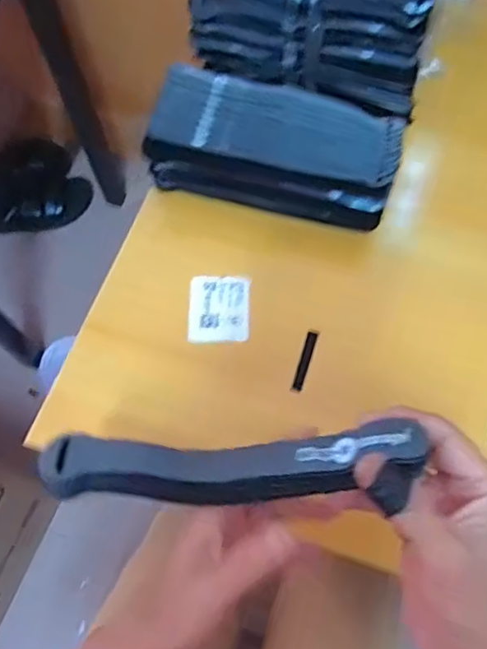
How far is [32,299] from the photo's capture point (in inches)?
42.98

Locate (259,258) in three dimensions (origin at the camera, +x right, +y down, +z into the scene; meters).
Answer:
(0.015, -0.062, 0.544)

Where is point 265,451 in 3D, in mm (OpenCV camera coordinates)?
(11, 64, 283)

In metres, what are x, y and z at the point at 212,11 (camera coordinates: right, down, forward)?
(-0.026, -0.272, 0.509)

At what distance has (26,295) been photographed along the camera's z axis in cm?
108.9

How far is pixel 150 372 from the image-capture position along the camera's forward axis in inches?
19.63

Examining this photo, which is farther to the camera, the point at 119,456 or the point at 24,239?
the point at 24,239

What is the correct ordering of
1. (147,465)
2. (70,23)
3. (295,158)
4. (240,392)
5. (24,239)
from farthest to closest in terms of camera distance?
1. (24,239)
2. (70,23)
3. (240,392)
4. (295,158)
5. (147,465)

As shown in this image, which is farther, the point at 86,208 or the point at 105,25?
the point at 86,208

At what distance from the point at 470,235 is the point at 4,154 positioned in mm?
825

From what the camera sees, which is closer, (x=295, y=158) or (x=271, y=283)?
(x=295, y=158)

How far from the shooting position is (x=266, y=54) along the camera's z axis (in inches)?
20.64

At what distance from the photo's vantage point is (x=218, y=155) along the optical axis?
1.540ft

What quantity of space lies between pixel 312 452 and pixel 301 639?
1.018 ft

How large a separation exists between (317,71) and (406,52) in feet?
0.253

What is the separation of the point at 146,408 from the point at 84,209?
74.3 cm

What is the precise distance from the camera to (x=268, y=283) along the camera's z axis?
21.46 inches

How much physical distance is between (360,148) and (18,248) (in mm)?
809

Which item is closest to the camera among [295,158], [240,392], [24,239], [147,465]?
[147,465]

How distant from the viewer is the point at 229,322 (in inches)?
18.84

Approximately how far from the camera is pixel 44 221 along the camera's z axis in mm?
1106

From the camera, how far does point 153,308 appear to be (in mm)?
506

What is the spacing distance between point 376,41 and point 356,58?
0.82 inches
